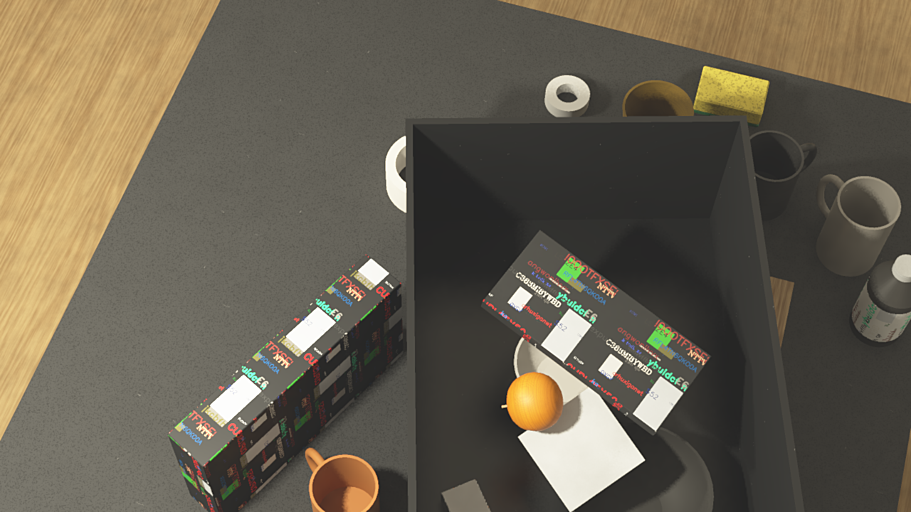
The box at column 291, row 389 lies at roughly 1.62 m from the camera.
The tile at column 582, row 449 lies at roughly 1.67 m from the camera.
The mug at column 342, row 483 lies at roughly 1.73 m from the camera.
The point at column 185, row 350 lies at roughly 1.83 m from the camera.
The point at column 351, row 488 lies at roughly 1.74 m from the camera.
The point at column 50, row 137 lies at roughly 2.96 m from the camera.
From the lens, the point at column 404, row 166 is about 1.97 m away.
